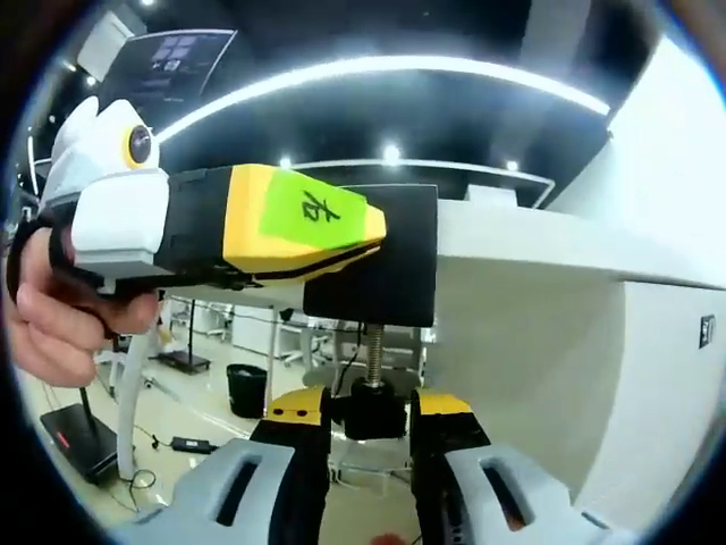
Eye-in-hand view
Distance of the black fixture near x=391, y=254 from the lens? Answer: About 3.3 inches.
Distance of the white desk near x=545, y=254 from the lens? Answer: About 3.1 inches.
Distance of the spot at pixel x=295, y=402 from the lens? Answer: About 3.3 inches.
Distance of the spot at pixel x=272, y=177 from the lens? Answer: About 2.2 inches.
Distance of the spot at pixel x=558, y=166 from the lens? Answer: About 104.8 inches.
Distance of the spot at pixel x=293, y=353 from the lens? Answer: About 99.9 inches.
